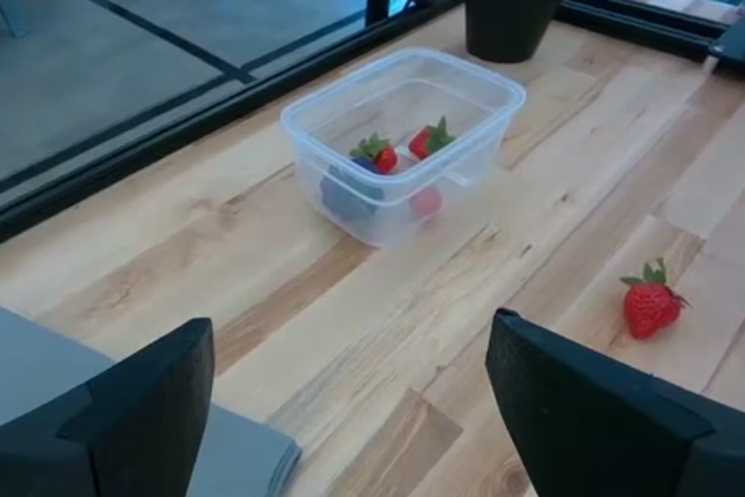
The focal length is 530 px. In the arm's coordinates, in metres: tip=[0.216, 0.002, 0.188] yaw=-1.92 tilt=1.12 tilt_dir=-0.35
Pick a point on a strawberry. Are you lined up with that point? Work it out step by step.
Strawberry: at (655, 305)
Spot straight below the gripper: below the image
Offset right in the image ≈ 0.219 m
Offset up in the image ≈ 0.146 m
Image right, in the arm's axes = (cos(yaw), sin(yaw)) = (cos(-1.92), sin(-1.92)) = (-0.342, -0.940)
Image up, in the arm's axes = (-sin(yaw), cos(yaw)) = (0.940, -0.342)
Move = offset right · image right + offset up · image up = 0.219 · (-0.342, -0.940) + 0.146 · (0.940, -0.342) = (0.062, -0.256) m
Target = tip + move = (0.216, 0.002) + (0.062, -0.256) = (0.278, -0.254) m
Length of the move = √(0.062² + (-0.256)²) = 0.263 m
Lined up (within 0.02 m)? 0.263 ≥ 0.02, so no
